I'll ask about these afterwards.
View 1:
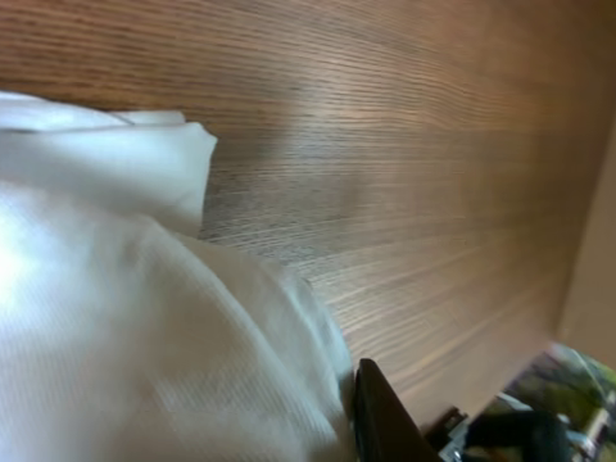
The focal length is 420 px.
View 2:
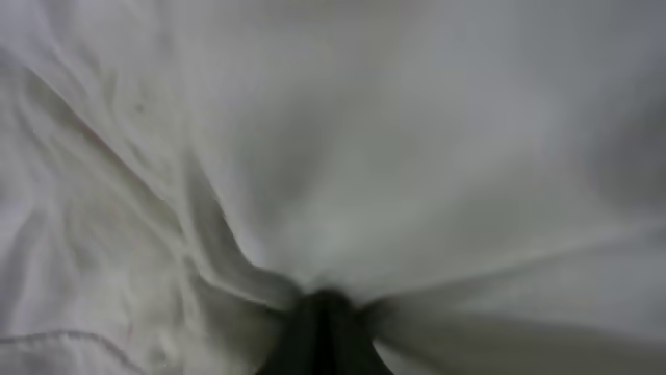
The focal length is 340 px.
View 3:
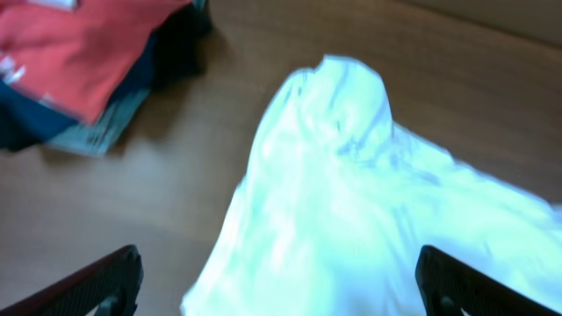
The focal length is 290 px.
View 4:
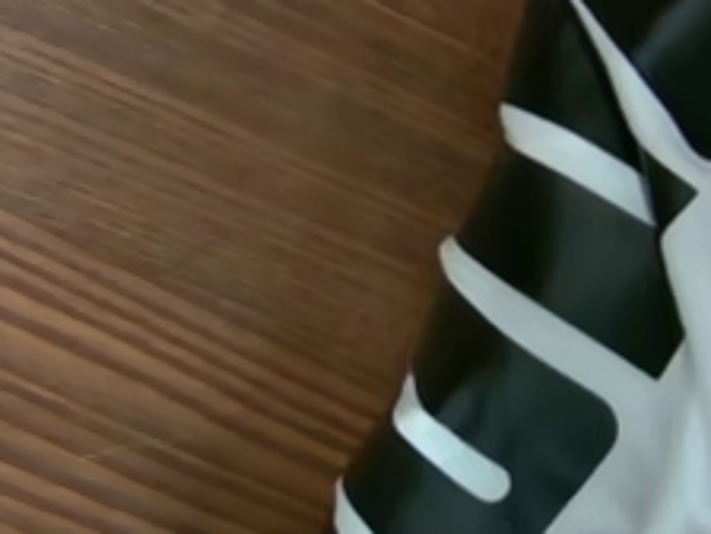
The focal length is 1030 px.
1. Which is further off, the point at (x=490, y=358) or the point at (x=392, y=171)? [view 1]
point at (x=490, y=358)
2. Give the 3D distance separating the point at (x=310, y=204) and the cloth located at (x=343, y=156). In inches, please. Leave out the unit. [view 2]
0.7
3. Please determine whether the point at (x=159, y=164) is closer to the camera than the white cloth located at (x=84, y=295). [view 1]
no
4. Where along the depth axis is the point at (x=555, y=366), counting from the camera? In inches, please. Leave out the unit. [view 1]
78.3
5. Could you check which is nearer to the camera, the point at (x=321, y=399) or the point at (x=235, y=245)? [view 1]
point at (x=321, y=399)
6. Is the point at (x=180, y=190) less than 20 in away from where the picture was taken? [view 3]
yes
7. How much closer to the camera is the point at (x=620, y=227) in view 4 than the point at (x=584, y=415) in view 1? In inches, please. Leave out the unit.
65.0
